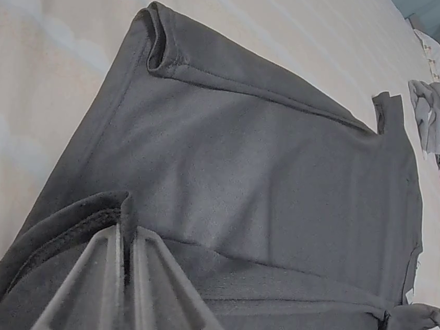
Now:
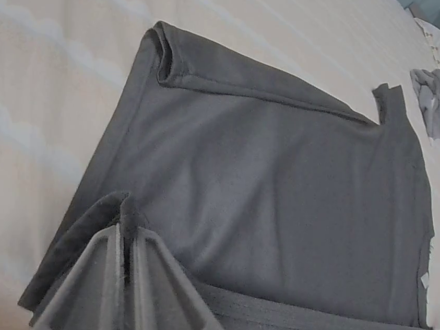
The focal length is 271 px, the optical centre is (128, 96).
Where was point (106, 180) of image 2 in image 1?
[80, 178]
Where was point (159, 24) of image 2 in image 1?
[154, 5]
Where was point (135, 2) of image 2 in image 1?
out of view
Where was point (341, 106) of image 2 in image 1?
[342, 111]
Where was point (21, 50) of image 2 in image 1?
out of view
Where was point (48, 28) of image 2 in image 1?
[25, 1]
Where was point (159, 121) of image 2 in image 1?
[145, 115]
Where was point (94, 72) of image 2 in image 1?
[74, 53]
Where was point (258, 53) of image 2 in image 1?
[259, 47]
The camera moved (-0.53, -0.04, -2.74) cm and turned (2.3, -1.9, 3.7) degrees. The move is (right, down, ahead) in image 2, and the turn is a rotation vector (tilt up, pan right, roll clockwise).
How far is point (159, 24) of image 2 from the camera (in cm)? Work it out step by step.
Same point in image 1: (154, 5)
Lens distortion: small
Corrected for the turn = (154, 5) rotated by (-2.3, 1.9, -3.7) degrees = (157, 15)
Disparity in y = 15 - 24 = -9 px, too small to triangulate
Depth: about 23.0 cm
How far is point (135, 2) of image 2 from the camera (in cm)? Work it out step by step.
Same point in image 1: out of view, so can't triangulate
Depth: about 25.1 cm
